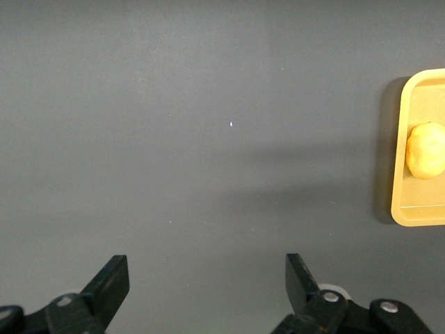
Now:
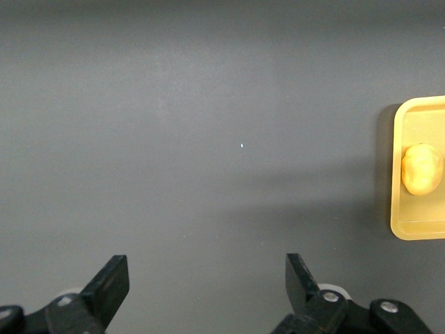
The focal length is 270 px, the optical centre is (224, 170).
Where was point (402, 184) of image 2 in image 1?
[405, 166]
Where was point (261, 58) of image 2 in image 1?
[252, 24]
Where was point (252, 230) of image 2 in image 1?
[243, 216]
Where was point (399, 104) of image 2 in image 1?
[407, 77]
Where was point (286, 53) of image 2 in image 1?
[281, 17]
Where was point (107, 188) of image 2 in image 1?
[85, 172]
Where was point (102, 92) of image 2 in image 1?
[73, 63]
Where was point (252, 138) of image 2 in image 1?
[242, 115]
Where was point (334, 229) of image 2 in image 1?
[330, 215]
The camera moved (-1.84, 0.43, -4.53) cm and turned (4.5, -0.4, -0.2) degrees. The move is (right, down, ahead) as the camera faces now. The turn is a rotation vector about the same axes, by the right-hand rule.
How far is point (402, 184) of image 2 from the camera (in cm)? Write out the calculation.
Same point in image 1: (405, 166)
Lens distortion: small
Without the rotation = (405, 166) rotated by (-4.5, 0.4, 0.2) degrees = (408, 188)
Parallax in x = 408 - 402 = 6 px, too small to triangulate
Depth ≈ 51.2 cm
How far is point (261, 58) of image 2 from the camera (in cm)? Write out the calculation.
Same point in image 1: (252, 24)
Lens distortion: small
Without the rotation = (252, 24) rotated by (-4.5, 0.4, 0.2) degrees = (253, 50)
Parallax in x = 253 - 261 = -8 px, too small to triangulate
Depth ≈ 48.8 cm
